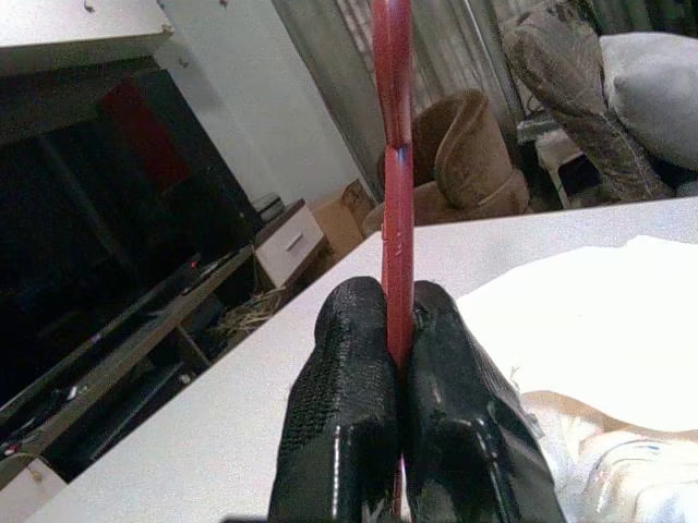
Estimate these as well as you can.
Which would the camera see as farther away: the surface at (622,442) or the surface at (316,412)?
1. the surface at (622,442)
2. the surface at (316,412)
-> 1
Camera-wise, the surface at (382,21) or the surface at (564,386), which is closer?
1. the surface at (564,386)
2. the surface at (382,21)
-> 2
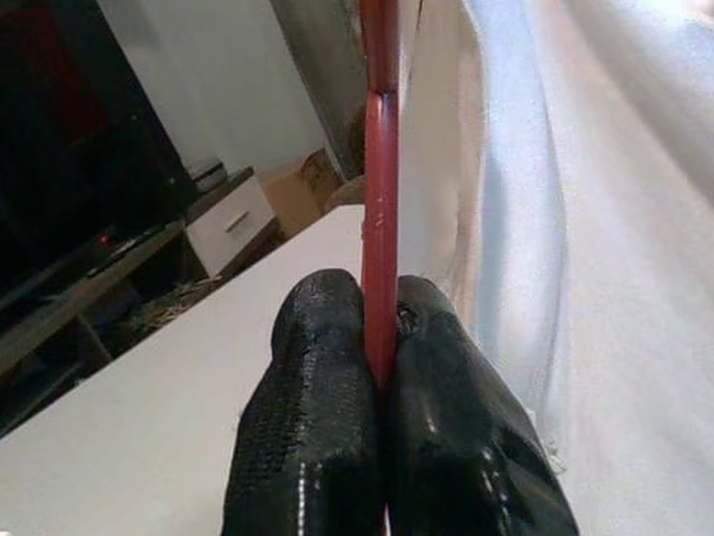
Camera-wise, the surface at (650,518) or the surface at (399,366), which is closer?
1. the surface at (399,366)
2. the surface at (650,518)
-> 1
